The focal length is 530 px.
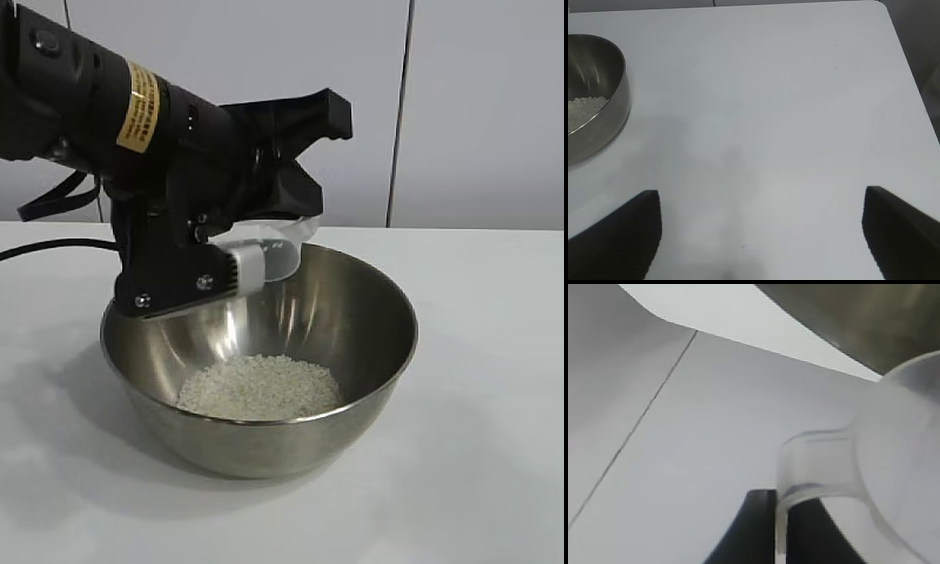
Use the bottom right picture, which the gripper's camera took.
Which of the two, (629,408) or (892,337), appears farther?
(629,408)

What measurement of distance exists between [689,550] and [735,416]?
15.1 cm

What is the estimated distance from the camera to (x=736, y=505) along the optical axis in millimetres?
547

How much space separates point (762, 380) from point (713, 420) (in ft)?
0.247

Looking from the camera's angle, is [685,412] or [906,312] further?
[685,412]

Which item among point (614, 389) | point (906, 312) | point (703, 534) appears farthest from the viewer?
point (614, 389)

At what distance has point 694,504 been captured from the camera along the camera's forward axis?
1.912 ft

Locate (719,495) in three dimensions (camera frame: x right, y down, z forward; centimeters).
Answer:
(-3.6, 7.5, 56.3)

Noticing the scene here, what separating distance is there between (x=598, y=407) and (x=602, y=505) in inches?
5.89

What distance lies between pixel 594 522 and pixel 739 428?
0.218m

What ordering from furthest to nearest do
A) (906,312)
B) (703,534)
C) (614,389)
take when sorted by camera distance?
(614,389)
(703,534)
(906,312)

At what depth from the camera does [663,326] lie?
2.479ft

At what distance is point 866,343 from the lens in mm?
189

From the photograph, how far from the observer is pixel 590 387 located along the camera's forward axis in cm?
77.3

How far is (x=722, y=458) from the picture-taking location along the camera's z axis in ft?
1.920

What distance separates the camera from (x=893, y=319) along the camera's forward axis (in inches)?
7.37

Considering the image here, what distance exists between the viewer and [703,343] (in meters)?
0.680

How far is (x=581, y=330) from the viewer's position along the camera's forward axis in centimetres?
83.2

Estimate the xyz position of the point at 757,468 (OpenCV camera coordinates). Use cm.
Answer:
(0.4, 4.6, 55.0)

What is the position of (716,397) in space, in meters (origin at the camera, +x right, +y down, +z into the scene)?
(-0.044, -0.031, 0.632)

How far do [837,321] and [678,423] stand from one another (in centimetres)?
48.1

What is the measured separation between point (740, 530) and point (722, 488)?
1.542ft
